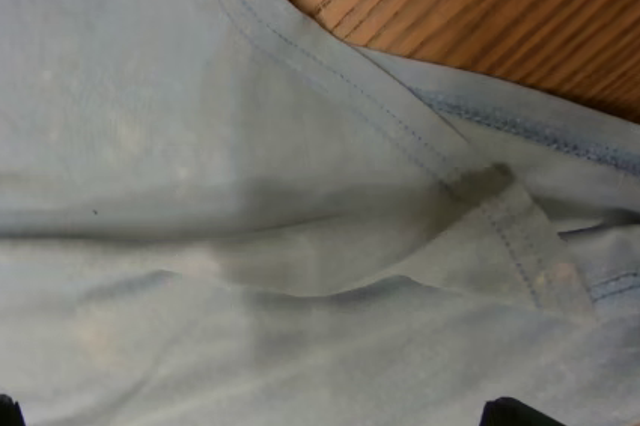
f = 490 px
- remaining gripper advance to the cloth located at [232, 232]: 4.2 inches
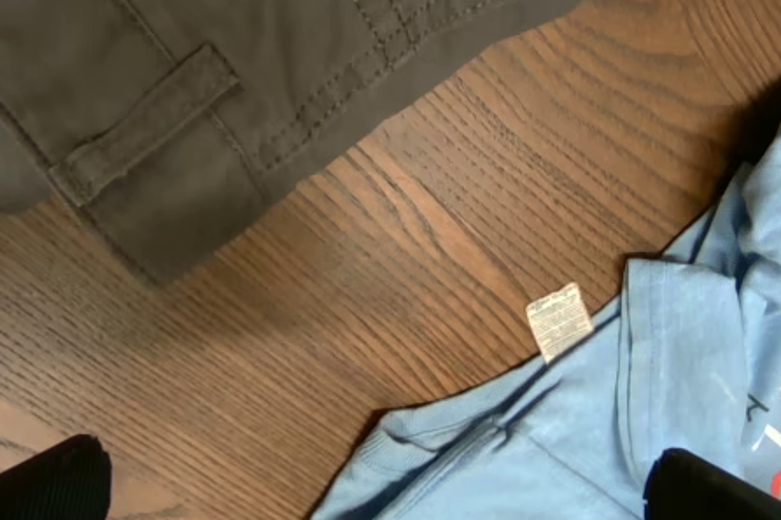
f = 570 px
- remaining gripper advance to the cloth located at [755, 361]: 6.5 inches
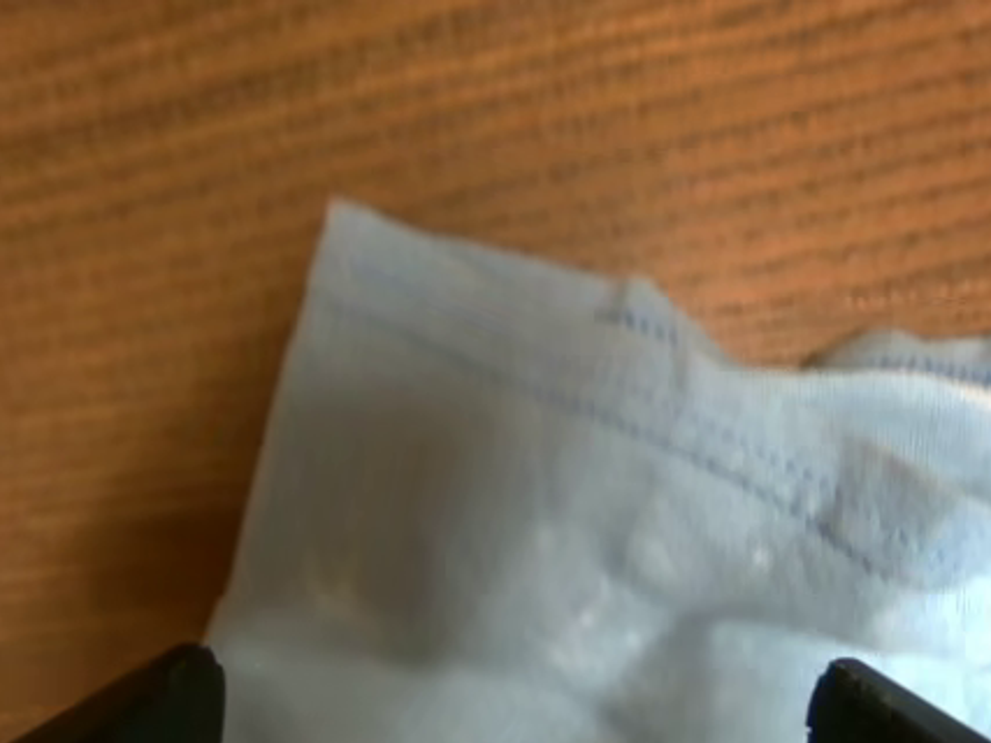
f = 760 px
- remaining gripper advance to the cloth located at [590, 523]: 1.4 inches
